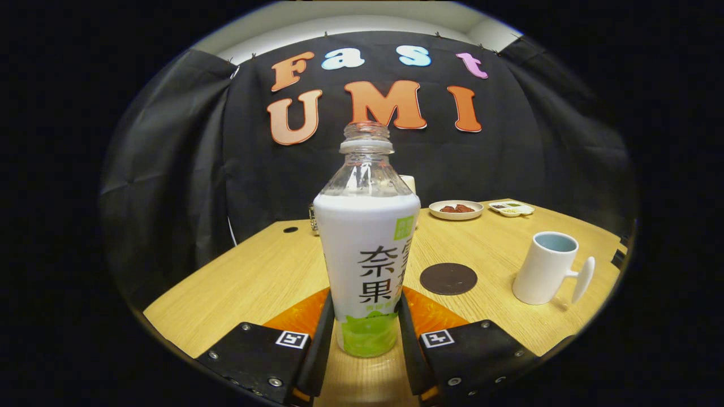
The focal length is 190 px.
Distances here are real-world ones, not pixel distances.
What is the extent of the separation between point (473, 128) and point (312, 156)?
2.507 feet

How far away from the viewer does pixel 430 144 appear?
2.330ft

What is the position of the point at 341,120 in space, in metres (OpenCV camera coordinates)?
(-0.106, -0.440, 0.693)

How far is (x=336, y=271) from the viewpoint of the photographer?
99 millimetres

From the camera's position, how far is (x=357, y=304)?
4.00 inches

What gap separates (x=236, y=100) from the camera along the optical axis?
65.2 centimetres

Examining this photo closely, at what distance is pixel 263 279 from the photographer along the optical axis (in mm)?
296

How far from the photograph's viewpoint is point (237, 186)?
74.3 cm

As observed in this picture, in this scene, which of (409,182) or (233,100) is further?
(233,100)

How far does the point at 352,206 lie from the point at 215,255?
0.893 m

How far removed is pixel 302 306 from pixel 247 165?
898 millimetres

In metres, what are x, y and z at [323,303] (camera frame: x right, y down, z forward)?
(-0.031, 0.076, 0.115)

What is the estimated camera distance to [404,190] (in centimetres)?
9.3

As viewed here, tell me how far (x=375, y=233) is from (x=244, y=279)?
0.358 meters

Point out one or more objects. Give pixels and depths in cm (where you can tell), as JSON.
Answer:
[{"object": "bottle", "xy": [366, 254], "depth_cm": 8.9}, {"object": "cup", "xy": [546, 269]}]

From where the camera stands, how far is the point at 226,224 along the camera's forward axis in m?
0.712

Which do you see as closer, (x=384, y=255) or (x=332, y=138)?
(x=384, y=255)
